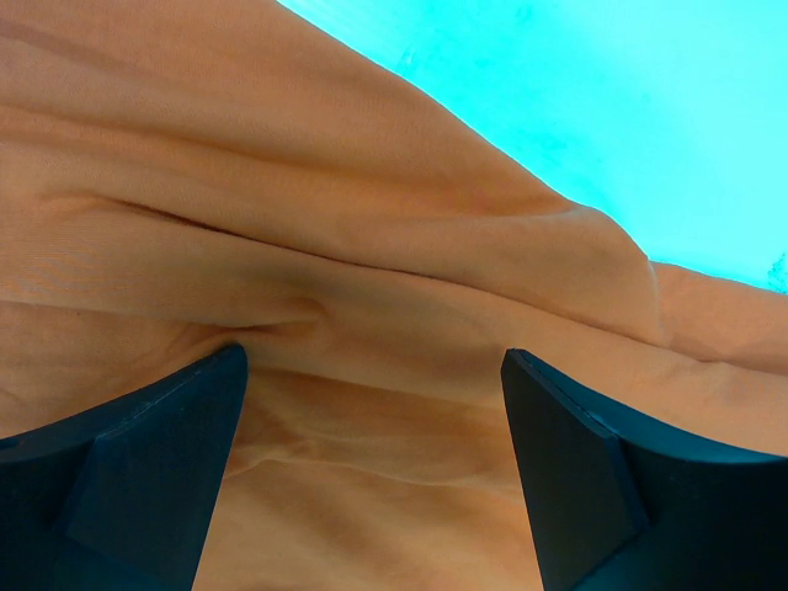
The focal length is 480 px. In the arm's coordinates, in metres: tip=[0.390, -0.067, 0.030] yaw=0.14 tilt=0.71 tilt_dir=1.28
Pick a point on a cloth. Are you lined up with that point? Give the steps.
Cloth: pixel (307, 246)
Going straight down, the gripper lands at: (368, 354)
Error right in the image ≈ -0.017 m
Error up in the image ≈ 0.035 m
Image right, in the arm's axes = (cos(yaw), sin(yaw)) = (cos(0.14), sin(0.14)) = (0.990, 0.140)
Image up, in the arm's axes = (-sin(yaw), cos(yaw)) = (-0.140, 0.990)
Move = error right · image right + error up · image up = -0.017 · (0.990, 0.140) + 0.035 · (-0.140, 0.990) = (-0.022, 0.032) m
New position = tip + move = (0.390, -0.067) + (-0.022, 0.032) = (0.368, -0.035) m
Distance to move = √((-0.022)² + 0.032²) = 0.039 m
Lined up (within 0.02 m)? 0.039 ≥ 0.02, so no
